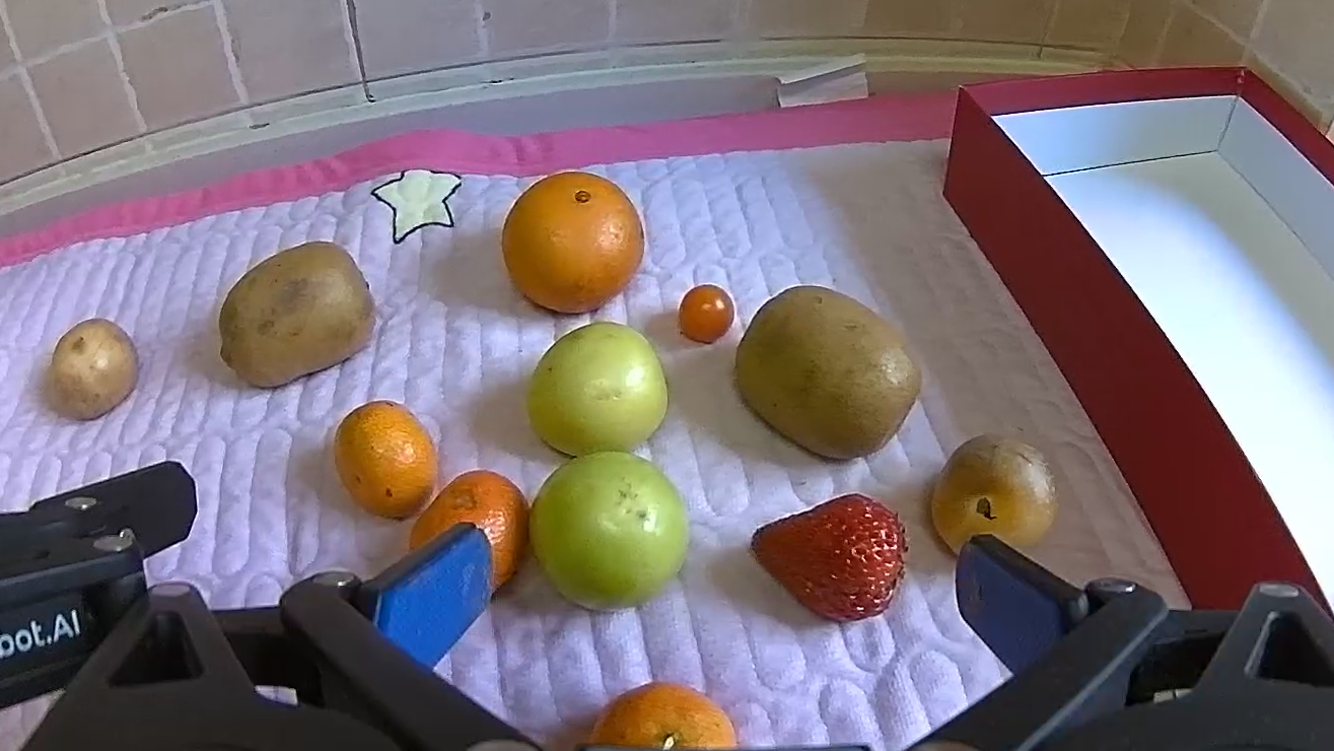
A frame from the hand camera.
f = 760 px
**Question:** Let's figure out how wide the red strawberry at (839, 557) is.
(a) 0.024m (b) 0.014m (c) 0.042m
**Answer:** (c)

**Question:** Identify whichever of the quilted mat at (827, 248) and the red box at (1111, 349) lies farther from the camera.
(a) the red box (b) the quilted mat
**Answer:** (b)

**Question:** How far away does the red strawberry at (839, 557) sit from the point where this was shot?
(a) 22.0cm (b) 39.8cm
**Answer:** (a)

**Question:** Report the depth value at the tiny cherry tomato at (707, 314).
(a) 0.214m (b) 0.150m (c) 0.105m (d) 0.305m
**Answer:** (d)

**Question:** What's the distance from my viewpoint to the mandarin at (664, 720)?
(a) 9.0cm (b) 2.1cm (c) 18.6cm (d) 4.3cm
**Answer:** (c)

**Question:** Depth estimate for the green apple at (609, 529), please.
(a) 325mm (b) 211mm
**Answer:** (b)

